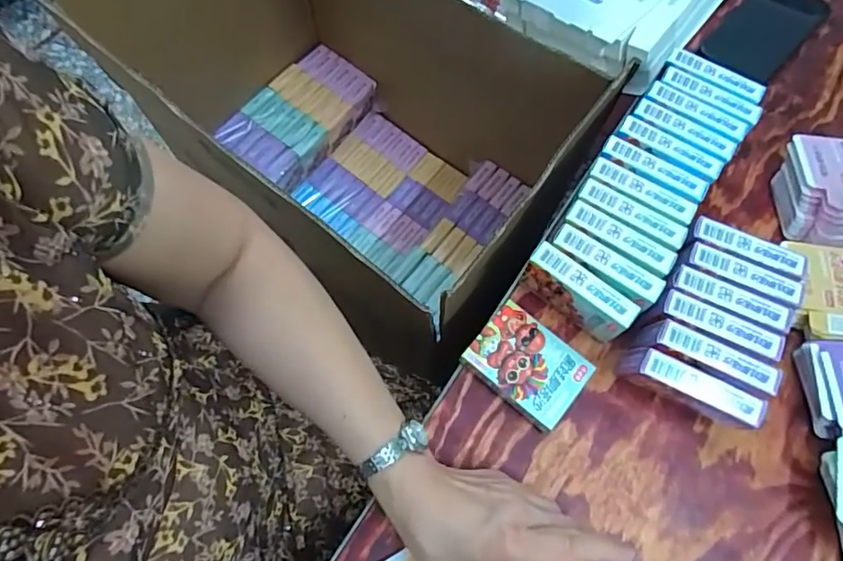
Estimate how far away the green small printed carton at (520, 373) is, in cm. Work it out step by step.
Edge pixels: (482, 329), (574, 402)
Real size ≈ 9.9 cm
Apparent size = √((574 - 482)² + (402 - 329)²) = 117 px
Focal length ≈ 540 px
Distance from the camera = focal length × real size / apparent size = 540 × 9.9 / 117 = 45.7 cm
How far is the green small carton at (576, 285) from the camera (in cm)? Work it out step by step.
Edge pixels: (530, 257), (627, 330)
Real size ≈ 10.1 cm
Apparent size = √((627 - 530)² + (330 - 257)²) = 121 px
Distance from the camera = focal length × real size / apparent size = 540 × 10.1 / 121 = 45.1 cm
